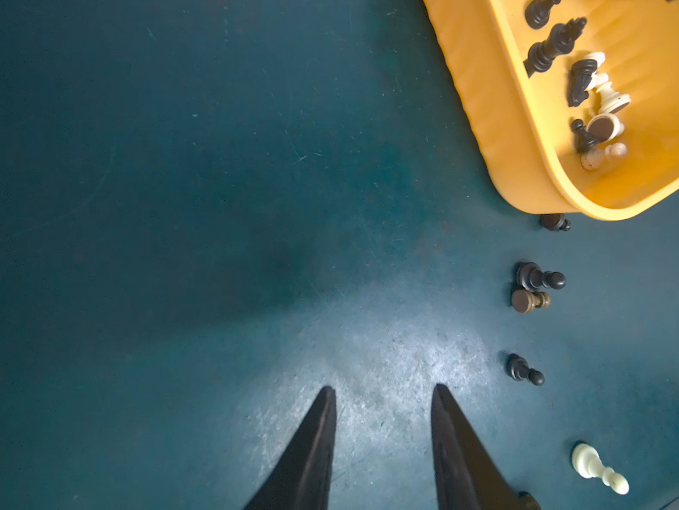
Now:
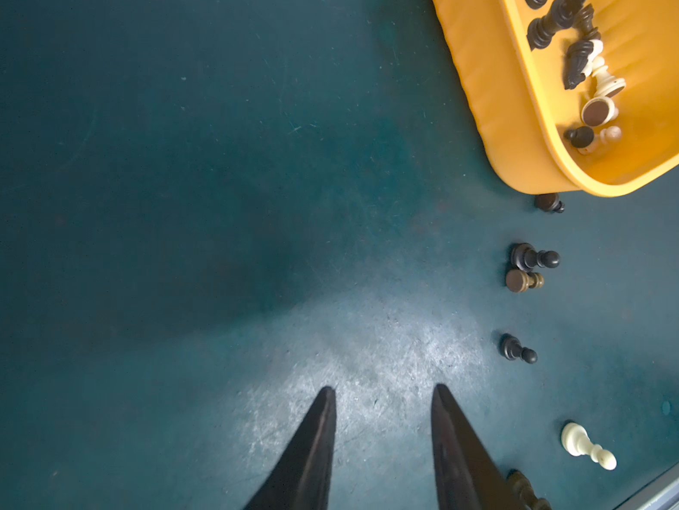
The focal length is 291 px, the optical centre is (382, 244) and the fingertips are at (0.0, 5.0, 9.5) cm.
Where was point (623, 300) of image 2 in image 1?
[634, 317]
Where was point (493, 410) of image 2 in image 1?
[501, 431]
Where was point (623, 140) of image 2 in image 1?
[628, 158]
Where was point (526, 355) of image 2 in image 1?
[533, 377]
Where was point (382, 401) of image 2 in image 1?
[388, 424]
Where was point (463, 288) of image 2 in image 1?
[468, 309]
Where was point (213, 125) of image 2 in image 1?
[222, 158]
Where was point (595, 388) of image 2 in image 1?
[606, 408]
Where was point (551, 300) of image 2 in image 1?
[558, 319]
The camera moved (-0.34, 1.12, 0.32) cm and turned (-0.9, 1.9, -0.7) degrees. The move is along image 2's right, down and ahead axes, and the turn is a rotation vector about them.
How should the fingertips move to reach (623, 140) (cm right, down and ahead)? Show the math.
In image 1: (628, 158)
Lens distortion: small, but non-square pixels can throw off triangulation
Depth ≈ 22.9 cm
Right of the camera ≈ 19.0 cm
Down from the camera ≈ -7.7 cm
Offset = (right, down, depth) - fingertips = (19.0, -7.7, 22.9) - (0.0, 5.0, 9.5) = (19.0, -12.7, 13.4) cm
If I closed now, would that point be between the fingertips? no
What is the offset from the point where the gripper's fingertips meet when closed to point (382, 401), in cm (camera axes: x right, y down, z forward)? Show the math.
In image 1: (388, 424)
Lens distortion: small, but non-square pixels can throw off triangulation
Depth ≈ 18.1 cm
Right of the camera ≈ 0.0 cm
Down from the camera ≈ 9.2 cm
Offset = (right, down, depth) - fingertips = (0.0, 9.2, 18.1) - (0.0, 5.0, 9.5) = (0.0, 4.2, 8.6) cm
If I closed now, would that point be between the fingertips? no
